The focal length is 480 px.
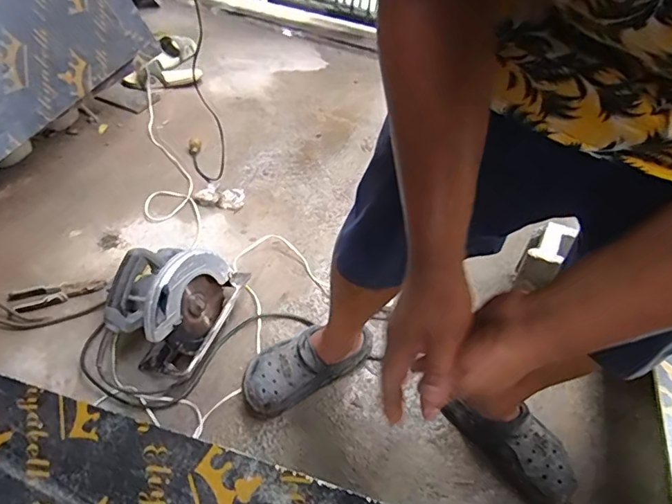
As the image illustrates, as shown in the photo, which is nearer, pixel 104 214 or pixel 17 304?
pixel 17 304

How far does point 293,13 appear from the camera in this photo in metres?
2.153

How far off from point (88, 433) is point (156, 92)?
1240 millimetres

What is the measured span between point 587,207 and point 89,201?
120.9 cm

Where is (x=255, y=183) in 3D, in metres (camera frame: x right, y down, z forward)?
(-0.240, -0.201, 1.388)

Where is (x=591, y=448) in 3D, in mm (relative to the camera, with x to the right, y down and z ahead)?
(488, 378, 969)

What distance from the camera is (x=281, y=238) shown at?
4.101ft

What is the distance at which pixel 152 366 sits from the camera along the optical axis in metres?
0.953

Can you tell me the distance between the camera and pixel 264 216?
130.4cm

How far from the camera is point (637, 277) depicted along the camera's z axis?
353 mm

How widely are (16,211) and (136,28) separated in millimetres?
703

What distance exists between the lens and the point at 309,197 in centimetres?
137.4

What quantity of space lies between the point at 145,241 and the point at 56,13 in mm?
685

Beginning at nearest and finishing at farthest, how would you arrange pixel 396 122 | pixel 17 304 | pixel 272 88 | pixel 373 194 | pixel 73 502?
pixel 396 122, pixel 373 194, pixel 73 502, pixel 17 304, pixel 272 88

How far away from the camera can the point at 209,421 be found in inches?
35.23

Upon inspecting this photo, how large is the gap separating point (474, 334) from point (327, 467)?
58.3cm

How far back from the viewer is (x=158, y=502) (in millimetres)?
659

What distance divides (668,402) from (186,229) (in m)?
1.038

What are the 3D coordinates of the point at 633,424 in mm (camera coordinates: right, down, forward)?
(587, 343, 1007)

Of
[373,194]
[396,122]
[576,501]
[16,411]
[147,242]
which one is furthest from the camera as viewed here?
[147,242]

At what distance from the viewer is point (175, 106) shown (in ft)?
5.164

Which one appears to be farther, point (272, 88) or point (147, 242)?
point (272, 88)

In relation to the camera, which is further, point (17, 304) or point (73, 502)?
point (17, 304)
